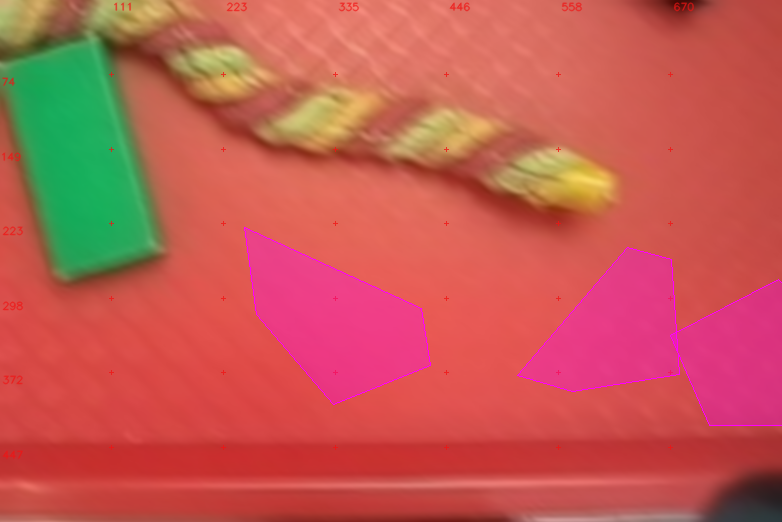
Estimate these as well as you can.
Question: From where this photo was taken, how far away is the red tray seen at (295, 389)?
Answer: Approximately 27.7 cm.

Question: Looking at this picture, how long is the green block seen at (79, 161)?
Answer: About 6.0 cm, I think.

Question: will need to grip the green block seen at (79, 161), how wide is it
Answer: I'd say 2.9 cm.

